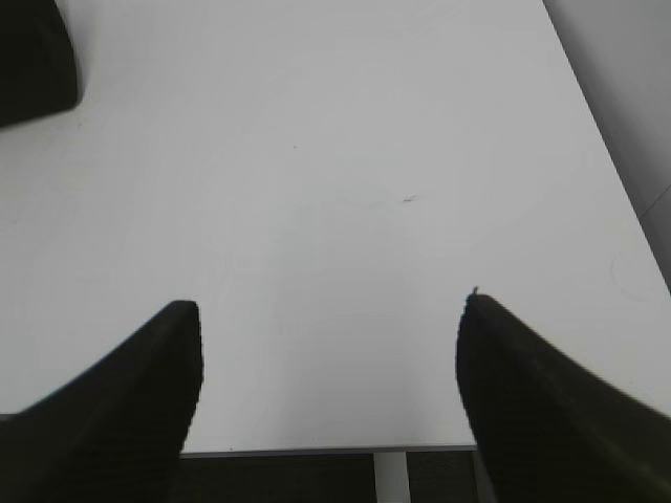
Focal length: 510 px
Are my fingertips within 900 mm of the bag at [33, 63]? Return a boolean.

True

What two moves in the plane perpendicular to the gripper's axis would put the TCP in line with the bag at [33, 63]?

Left: 214 mm and up: 29 mm

